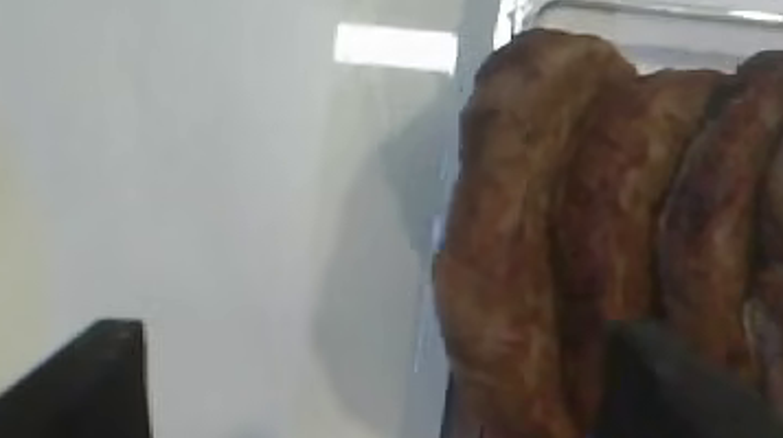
Which way should I jog the tool to line it up with the brown patty at x=641, y=121, left or right?
Answer:
right
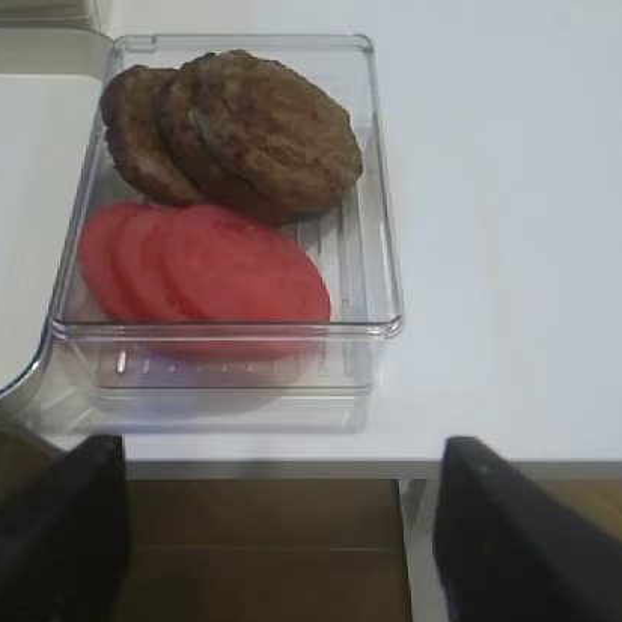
Which way should I jog the tool to line it up with the brown patty at x=136, y=146, left or right?
Answer:
left
